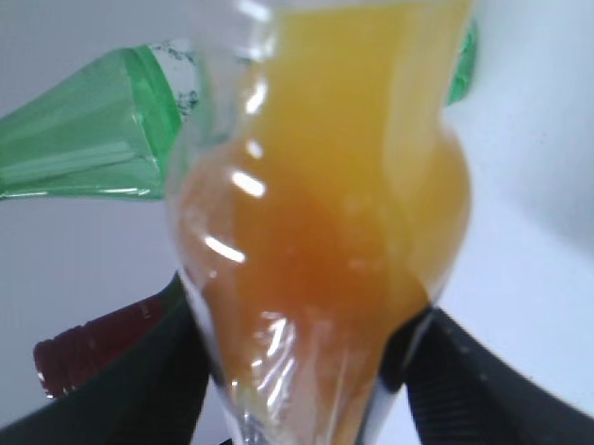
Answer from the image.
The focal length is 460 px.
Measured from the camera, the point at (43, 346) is 22.0 centimetres away.
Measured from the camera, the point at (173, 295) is 24.3 centimetres away.
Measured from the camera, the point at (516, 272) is 25.0 centimetres away.
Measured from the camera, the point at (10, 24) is 28.2 centimetres away.
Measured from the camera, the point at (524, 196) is 22.9 centimetres away.
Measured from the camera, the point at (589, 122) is 18.9 centimetres away.
